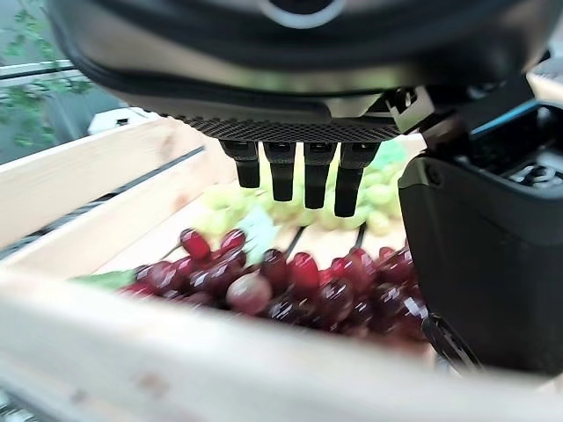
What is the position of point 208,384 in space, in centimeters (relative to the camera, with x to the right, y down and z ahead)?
(-2.7, 5.1, 8.2)

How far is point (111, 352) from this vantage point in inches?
3.73

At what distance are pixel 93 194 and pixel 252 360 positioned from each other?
1.030 ft

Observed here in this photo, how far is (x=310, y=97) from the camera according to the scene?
5.7 cm

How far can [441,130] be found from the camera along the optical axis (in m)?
0.060

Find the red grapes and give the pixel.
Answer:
(290, 286)

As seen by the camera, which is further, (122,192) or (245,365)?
(122,192)

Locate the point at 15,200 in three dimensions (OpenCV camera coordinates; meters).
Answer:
(-0.253, -0.016, 0.237)

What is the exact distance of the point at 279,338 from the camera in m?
0.076

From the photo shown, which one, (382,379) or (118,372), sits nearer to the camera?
(382,379)

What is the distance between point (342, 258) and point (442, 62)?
0.529 ft

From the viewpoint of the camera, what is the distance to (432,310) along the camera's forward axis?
0.085 meters

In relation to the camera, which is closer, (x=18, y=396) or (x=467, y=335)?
(x=467, y=335)

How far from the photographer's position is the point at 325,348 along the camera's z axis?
0.070 metres

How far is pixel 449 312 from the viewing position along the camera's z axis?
0.255 ft

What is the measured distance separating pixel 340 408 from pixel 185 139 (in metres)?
0.412

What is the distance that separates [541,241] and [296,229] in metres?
0.256

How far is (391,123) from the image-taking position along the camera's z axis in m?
0.071
